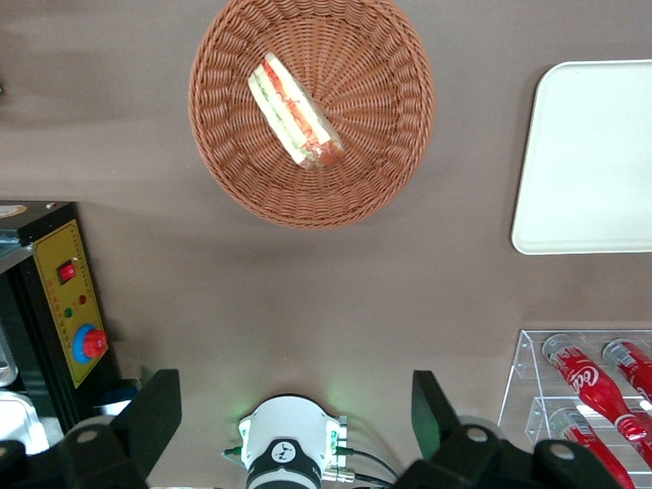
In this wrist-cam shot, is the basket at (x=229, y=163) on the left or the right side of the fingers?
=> It's left for the basket at (x=229, y=163).
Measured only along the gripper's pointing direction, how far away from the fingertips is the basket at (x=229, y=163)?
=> 37.6 cm from the fingertips.
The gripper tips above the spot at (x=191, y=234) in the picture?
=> No.
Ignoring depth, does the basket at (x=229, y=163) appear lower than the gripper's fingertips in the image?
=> No.
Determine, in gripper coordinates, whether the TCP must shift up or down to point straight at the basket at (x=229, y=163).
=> The gripper should go up.
